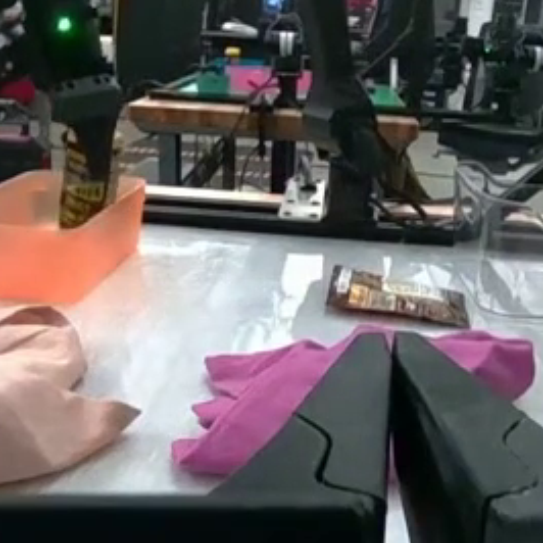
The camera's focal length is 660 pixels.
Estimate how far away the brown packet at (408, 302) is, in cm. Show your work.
Real span ≈ 12.4 cm
Edge pixels: (328, 284), (466, 315)
Span in the image = √((466 - 328)² + (315 - 284)²) = 141 px
Distance from the camera = focal length · real span / span in the image = 660 · 12.4 / 141 = 58.0 cm
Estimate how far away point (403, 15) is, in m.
1.560
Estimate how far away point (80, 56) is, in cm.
54.1
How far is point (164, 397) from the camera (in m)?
0.434
